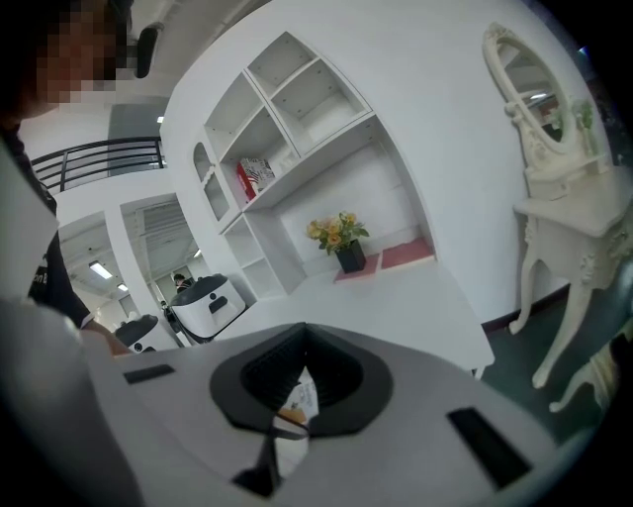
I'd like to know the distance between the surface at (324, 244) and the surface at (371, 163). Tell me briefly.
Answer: roughly 428 millimeters
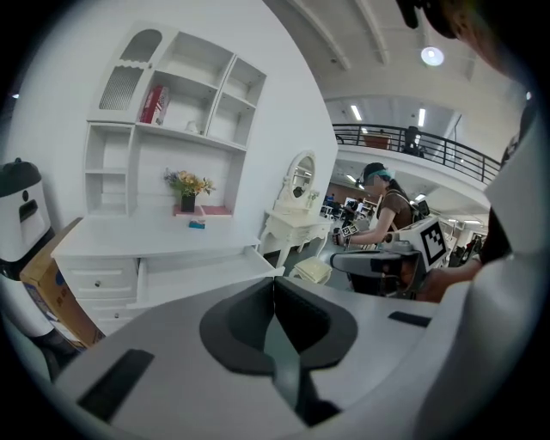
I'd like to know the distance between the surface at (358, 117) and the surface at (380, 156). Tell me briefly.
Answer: roughly 1908 millimeters
